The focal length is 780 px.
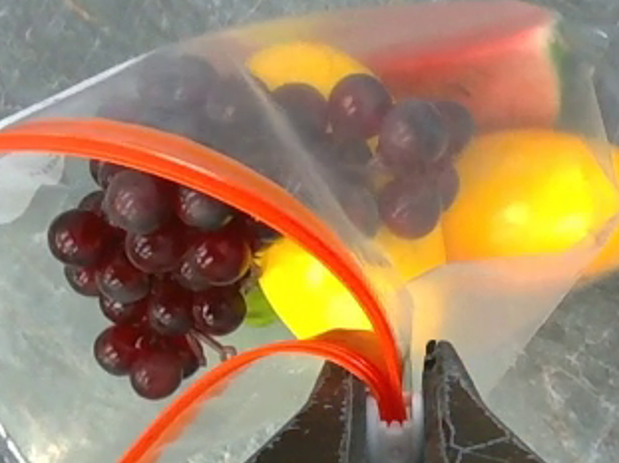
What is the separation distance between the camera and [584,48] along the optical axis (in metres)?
0.327

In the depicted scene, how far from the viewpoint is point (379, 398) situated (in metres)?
0.113

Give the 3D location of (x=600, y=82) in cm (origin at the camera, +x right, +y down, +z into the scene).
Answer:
(12.5, -6.4, 32.4)

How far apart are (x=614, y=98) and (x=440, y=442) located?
269mm

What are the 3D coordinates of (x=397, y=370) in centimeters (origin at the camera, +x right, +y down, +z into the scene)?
(1.4, 2.2, 12.2)

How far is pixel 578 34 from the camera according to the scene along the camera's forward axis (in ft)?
1.078

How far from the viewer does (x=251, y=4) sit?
388mm

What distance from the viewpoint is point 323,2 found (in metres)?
0.374

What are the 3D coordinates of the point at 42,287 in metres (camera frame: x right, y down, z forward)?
(-0.140, 0.030, 0.432)

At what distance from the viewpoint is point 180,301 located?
0.830ft

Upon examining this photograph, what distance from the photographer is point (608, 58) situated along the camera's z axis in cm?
32.4

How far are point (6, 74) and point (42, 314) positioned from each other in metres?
0.131

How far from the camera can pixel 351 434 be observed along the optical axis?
0.097 metres

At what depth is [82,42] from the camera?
1.393 ft
